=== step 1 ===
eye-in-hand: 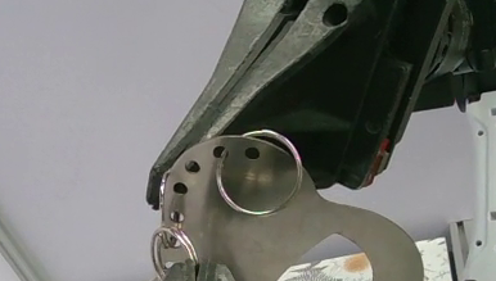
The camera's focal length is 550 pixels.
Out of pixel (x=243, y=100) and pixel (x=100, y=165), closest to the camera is pixel (x=243, y=100).
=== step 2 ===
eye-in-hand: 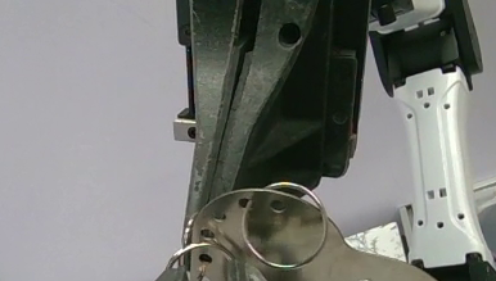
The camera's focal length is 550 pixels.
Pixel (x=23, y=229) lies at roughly 88.0 centimetres from the camera.
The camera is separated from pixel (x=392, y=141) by 76.9 centimetres.
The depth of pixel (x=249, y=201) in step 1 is 16.8 centimetres.
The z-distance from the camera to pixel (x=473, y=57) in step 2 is 54.5 centimetres.
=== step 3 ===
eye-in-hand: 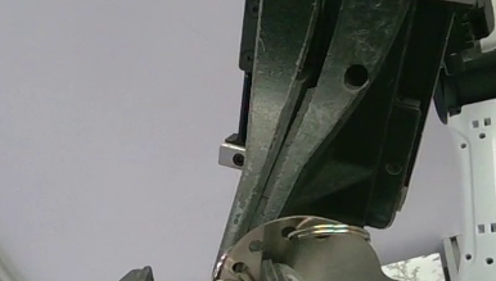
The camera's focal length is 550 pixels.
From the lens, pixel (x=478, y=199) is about 49.3 centimetres away.
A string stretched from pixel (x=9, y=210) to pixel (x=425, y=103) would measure 84.6 centimetres.
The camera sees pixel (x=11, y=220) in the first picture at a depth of 94.8 centimetres.
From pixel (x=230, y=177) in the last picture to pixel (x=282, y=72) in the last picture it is 63.2 centimetres.
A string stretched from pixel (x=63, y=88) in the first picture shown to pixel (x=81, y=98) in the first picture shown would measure 3.0 centimetres.
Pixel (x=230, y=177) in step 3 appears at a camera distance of 80.7 centimetres.
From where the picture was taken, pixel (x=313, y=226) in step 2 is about 16.8 centimetres away.
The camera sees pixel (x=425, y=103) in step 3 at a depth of 20.4 centimetres.
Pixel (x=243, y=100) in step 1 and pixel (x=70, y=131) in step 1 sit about 72.1 centimetres from each other.
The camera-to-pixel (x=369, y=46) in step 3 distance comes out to 17.7 centimetres.
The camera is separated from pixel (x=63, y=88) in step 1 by 80.5 centimetres.
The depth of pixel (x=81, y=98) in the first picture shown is 80.9 centimetres.
